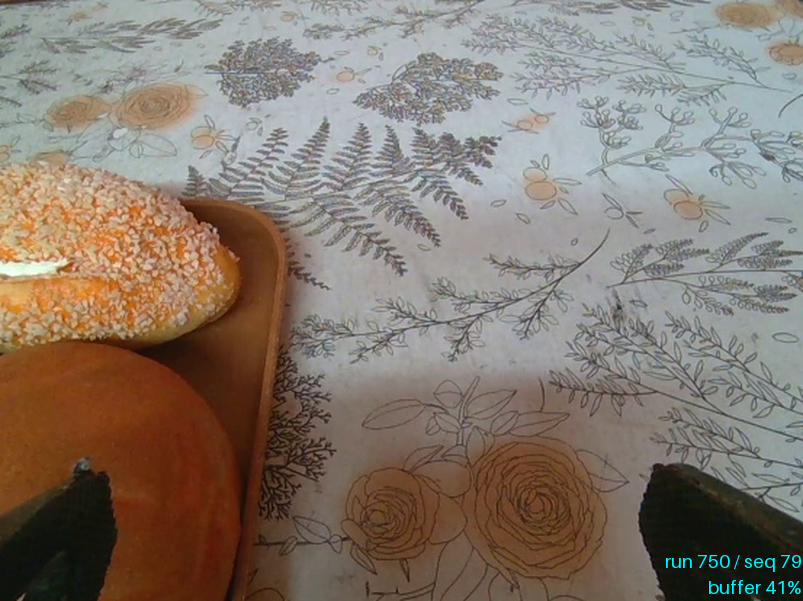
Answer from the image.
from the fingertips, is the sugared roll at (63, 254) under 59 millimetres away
No

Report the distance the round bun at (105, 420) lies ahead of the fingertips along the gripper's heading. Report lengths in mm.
32 millimetres.

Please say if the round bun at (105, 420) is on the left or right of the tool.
Left!

